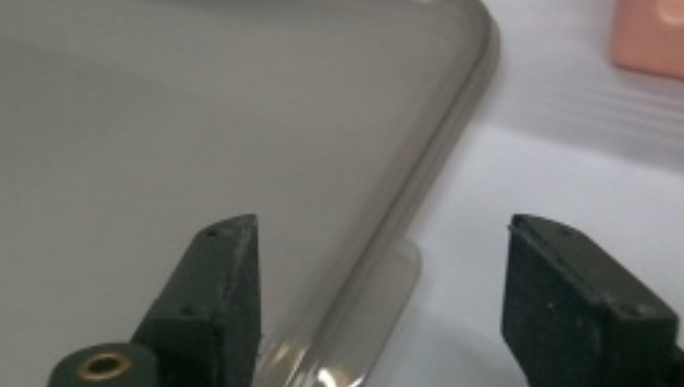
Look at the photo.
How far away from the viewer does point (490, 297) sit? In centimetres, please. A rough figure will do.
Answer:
Approximately 12 centimetres.
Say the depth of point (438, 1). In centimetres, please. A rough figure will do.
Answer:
That's 20 centimetres.
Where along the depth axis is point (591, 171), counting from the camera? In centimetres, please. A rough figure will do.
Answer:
The camera is 14 centimetres from point (591, 171).
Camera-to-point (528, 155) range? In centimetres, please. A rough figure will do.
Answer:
Depth: 15 centimetres.
